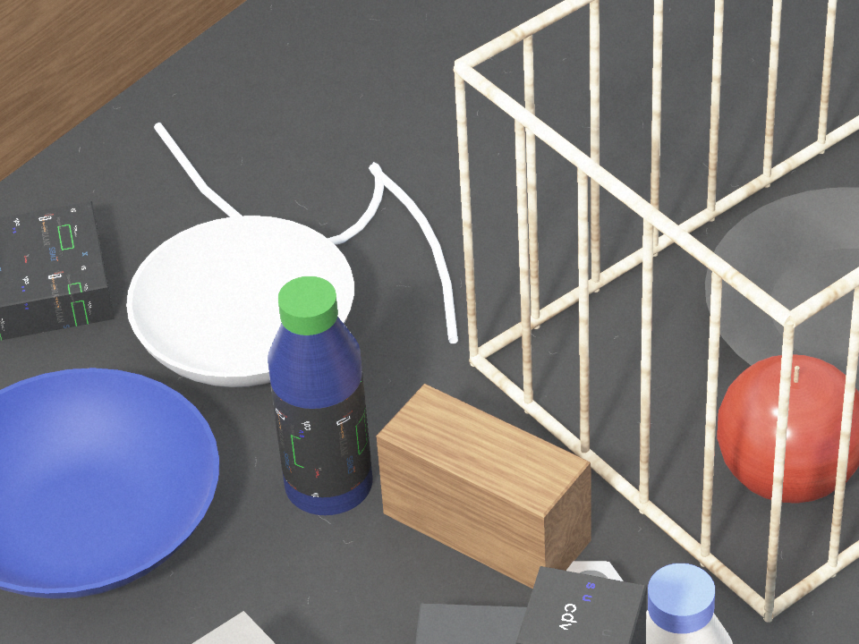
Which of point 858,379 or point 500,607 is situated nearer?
point 500,607

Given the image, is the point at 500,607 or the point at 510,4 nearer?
the point at 500,607

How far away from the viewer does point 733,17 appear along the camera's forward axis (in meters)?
1.679

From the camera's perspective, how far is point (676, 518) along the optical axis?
138.5cm

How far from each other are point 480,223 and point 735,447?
0.879 feet

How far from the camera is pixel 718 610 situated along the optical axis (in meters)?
1.340

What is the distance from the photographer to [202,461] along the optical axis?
4.568 ft

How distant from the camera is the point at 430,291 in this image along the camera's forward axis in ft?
4.971

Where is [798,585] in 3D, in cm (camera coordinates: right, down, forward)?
(19.1, 13.7, 133.8)

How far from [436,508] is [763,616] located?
18.0 cm

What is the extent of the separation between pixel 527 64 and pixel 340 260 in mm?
197

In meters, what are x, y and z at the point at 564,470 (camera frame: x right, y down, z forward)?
(0.069, 0.076, 1.326)

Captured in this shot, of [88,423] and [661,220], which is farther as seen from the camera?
[88,423]

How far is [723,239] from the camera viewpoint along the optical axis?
1.508m

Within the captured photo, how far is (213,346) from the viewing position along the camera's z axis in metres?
1.486

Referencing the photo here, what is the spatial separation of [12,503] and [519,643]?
426 millimetres

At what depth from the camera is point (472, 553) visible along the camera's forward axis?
4.486ft
